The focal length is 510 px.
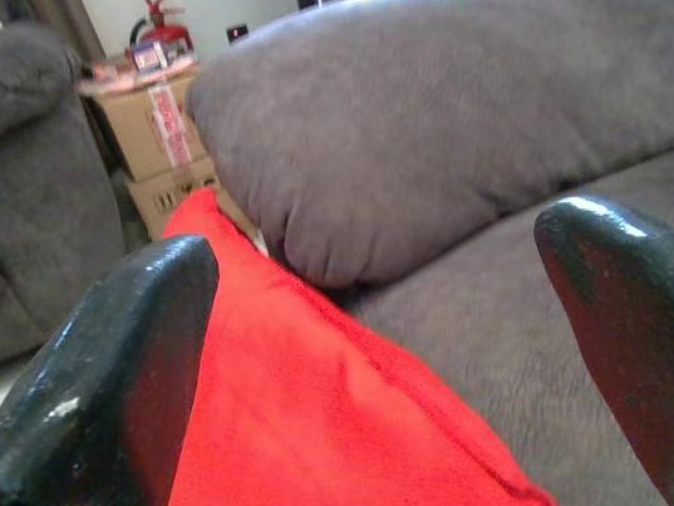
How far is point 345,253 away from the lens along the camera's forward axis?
13.05 inches

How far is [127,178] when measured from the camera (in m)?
1.004

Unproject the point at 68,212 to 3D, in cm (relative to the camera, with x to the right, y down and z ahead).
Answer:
(-43.6, -6.5, 81.3)

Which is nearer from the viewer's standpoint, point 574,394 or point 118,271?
point 118,271

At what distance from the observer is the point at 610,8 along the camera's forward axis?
1.376 feet

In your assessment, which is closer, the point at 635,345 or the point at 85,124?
the point at 635,345

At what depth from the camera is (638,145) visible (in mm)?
390

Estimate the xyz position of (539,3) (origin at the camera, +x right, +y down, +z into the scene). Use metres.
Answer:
(0.164, -0.203, 0.417)

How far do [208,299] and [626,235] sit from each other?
0.073m

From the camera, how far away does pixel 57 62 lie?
2.446 ft

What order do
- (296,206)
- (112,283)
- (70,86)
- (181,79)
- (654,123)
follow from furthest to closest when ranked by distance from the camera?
1. (181,79)
2. (70,86)
3. (654,123)
4. (296,206)
5. (112,283)

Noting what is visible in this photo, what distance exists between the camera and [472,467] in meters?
0.182

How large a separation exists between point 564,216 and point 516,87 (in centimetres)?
30.7

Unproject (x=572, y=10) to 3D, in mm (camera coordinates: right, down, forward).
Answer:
(189, -194, 413)

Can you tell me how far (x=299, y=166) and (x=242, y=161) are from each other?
0.046 m

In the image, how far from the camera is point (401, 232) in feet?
1.092

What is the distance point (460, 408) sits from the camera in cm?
20.4

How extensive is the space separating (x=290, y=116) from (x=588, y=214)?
273 mm

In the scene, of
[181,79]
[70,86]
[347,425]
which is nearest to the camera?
[347,425]

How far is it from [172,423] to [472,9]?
0.420 meters

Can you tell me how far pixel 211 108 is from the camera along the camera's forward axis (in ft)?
1.264

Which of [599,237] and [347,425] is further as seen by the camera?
[347,425]

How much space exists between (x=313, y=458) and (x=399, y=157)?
0.195 metres
